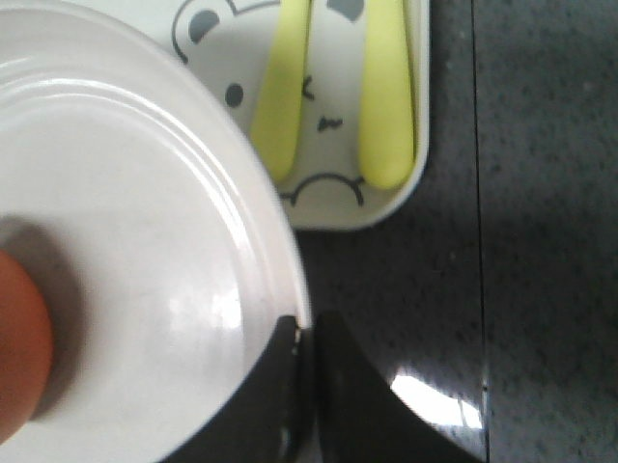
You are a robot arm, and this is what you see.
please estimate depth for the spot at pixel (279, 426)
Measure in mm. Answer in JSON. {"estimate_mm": 69}
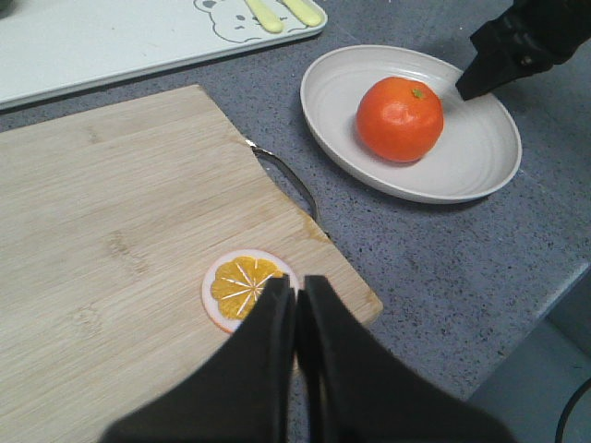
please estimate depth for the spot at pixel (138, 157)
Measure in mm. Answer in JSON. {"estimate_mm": 321}
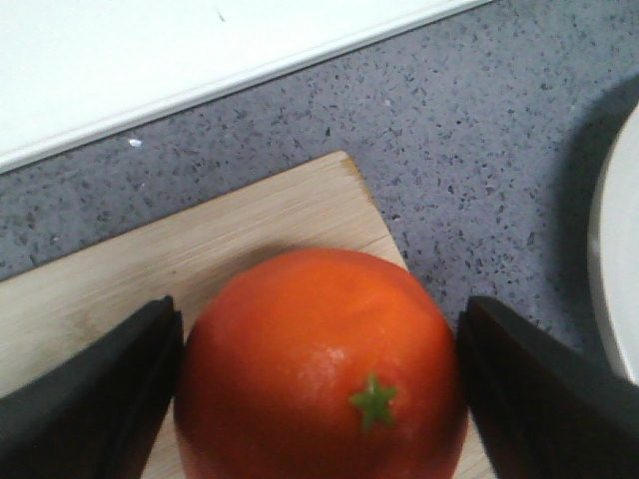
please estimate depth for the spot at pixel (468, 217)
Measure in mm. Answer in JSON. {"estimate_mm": 192}
